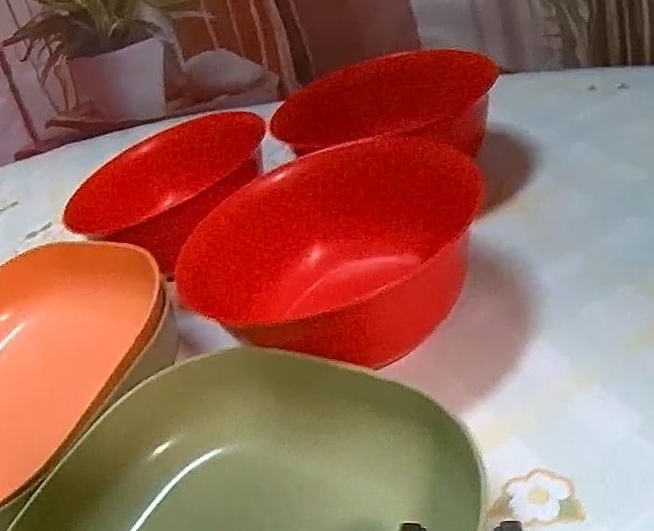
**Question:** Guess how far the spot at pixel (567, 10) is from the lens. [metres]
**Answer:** roughly 0.494 m

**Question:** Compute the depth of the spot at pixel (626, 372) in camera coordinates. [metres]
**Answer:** roughly 0.210 m

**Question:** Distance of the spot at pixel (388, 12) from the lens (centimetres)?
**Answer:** roughly 56.2 cm

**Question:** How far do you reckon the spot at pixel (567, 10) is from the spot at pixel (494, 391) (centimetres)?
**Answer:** roughly 38.4 cm

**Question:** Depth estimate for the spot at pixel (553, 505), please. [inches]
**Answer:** roughly 7.0 in

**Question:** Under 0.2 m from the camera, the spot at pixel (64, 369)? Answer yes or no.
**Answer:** no

